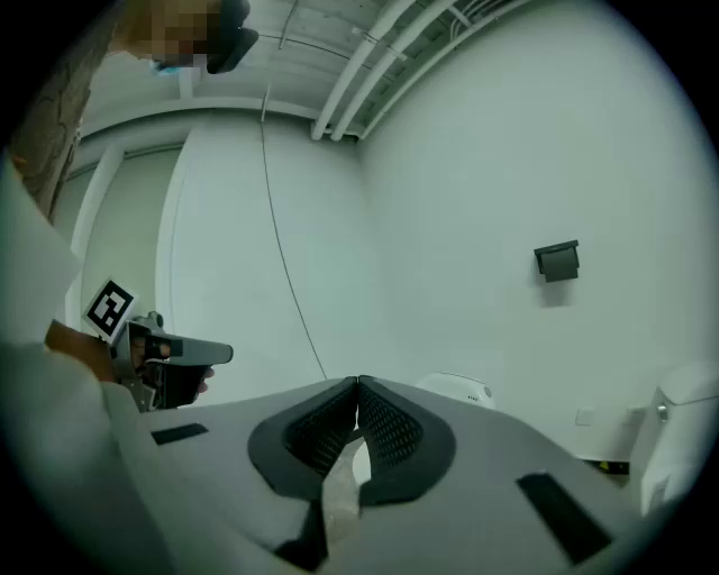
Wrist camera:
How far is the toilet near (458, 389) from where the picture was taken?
0.60 m.
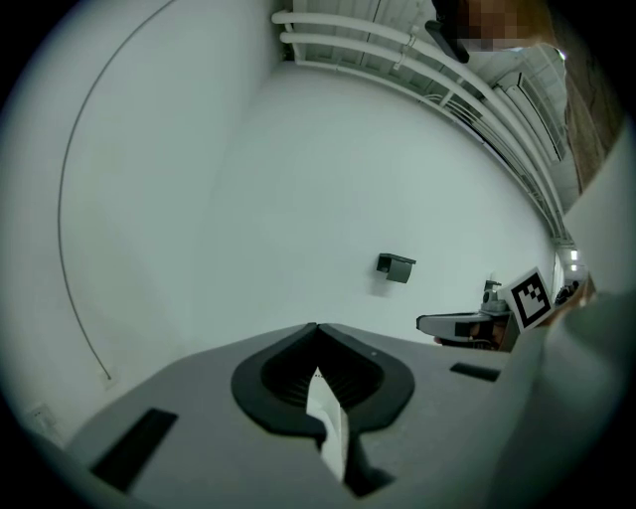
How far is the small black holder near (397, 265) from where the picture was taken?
0.74 m.
